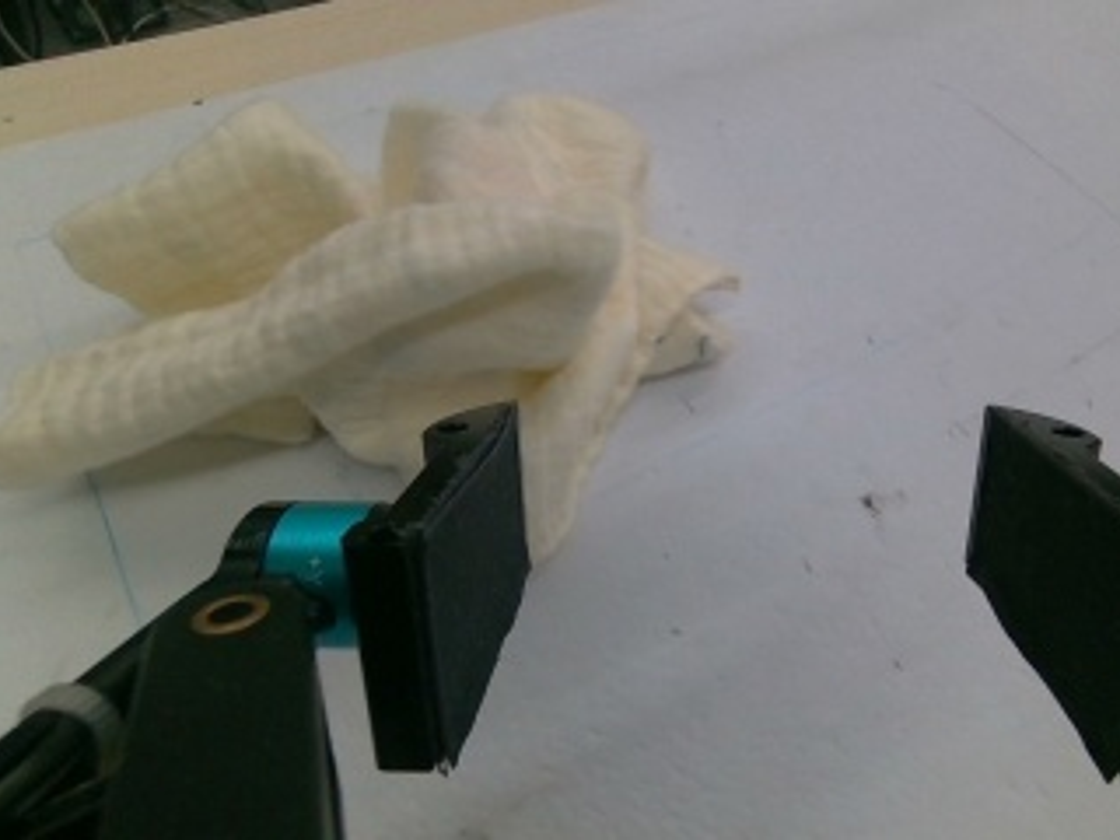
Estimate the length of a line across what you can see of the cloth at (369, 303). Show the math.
Physical size ≈ 16.5 cm
Endpoints: (67, 262), (722, 352)
Apparent size = √((722 - 67)² + (352 - 262)²) = 661 px
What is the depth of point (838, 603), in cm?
19.4
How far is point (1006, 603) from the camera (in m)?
0.094
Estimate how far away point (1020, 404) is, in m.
0.236
